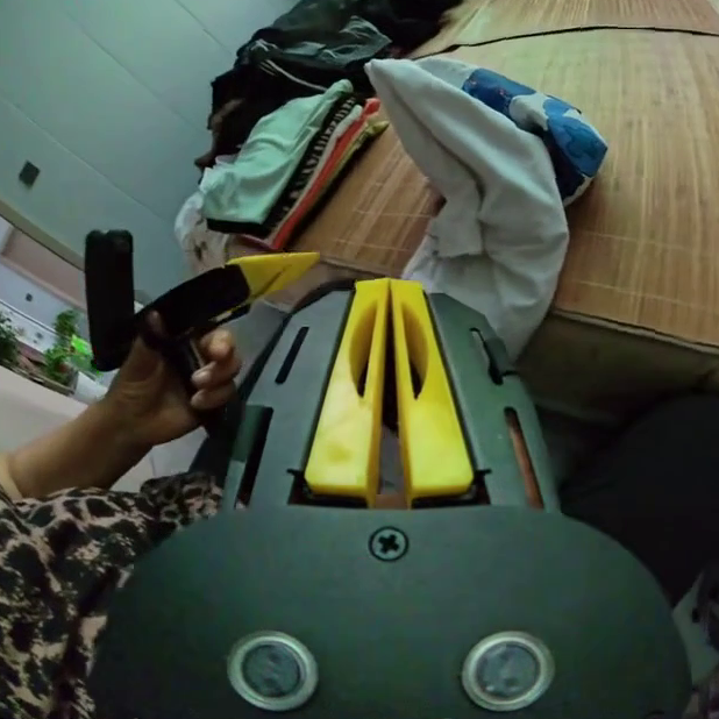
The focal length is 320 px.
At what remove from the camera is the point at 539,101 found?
0.272 m

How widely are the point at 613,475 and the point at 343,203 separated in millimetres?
630

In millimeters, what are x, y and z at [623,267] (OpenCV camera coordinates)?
(287, -90, 269)

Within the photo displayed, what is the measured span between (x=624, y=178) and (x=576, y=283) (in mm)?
182

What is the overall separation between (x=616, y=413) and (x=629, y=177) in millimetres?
314

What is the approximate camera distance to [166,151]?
60.94 inches

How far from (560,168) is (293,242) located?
1.754 feet

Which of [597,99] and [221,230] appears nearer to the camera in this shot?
[597,99]

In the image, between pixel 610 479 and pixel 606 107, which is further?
pixel 606 107

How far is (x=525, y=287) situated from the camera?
0.317 metres

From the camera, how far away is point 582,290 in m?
0.292

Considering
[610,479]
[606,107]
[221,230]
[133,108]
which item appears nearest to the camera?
[610,479]

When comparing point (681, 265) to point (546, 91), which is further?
point (546, 91)

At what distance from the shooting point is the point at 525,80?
1.417 feet

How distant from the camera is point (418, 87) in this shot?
0.311 m

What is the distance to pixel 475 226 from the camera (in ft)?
1.123

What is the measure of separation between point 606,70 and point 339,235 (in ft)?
2.078

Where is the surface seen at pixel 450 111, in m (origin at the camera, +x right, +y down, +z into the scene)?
(0.107, -0.300, 0.308)

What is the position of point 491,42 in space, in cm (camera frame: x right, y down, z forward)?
(33.4, -82.4, 53.3)

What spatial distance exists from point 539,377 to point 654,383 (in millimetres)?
149

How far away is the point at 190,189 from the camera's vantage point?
1.769m

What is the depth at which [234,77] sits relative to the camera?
0.835 meters

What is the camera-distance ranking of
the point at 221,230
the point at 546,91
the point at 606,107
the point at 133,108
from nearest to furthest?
1. the point at 606,107
2. the point at 546,91
3. the point at 221,230
4. the point at 133,108
